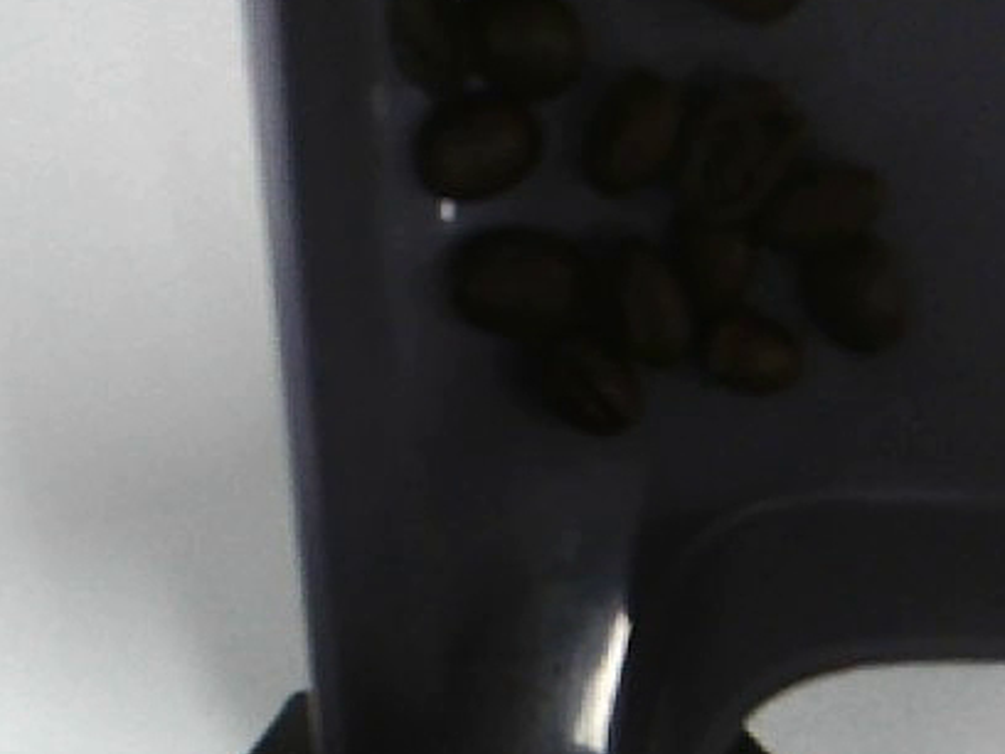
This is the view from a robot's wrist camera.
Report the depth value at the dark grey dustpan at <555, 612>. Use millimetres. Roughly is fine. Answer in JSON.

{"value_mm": 122}

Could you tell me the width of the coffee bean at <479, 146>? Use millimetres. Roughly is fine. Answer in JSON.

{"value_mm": 11}

